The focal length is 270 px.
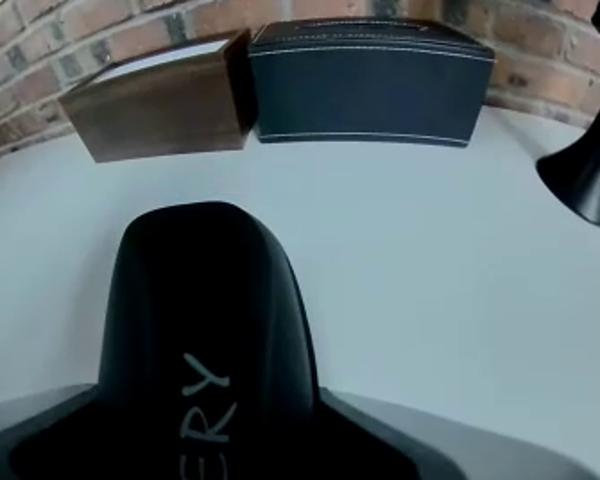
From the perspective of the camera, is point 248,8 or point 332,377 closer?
point 332,377

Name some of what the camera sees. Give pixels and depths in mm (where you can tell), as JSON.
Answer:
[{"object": "brown box", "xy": [160, 101], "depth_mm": 222}, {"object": "black box", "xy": [368, 83], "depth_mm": 222}, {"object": "lamp", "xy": [586, 187]}]

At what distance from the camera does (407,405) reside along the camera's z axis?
12.9 centimetres

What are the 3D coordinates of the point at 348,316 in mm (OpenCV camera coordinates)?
(29, 44, 160)

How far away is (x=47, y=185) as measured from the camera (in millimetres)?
263

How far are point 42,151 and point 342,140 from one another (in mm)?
516

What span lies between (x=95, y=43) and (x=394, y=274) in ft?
1.51

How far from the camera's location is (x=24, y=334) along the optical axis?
134mm

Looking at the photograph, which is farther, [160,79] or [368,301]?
[160,79]

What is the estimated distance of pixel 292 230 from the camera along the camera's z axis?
200mm

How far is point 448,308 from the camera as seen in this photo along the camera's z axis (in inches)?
6.41

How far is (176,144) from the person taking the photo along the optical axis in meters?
0.26

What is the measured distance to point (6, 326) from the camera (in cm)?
13.5

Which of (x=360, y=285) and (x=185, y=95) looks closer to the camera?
(x=360, y=285)

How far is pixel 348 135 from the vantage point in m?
0.26

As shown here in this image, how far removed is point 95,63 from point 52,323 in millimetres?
380

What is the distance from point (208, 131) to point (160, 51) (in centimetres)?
17.4

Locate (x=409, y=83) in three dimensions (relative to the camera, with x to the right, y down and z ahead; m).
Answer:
(0.098, -0.130, 0.219)
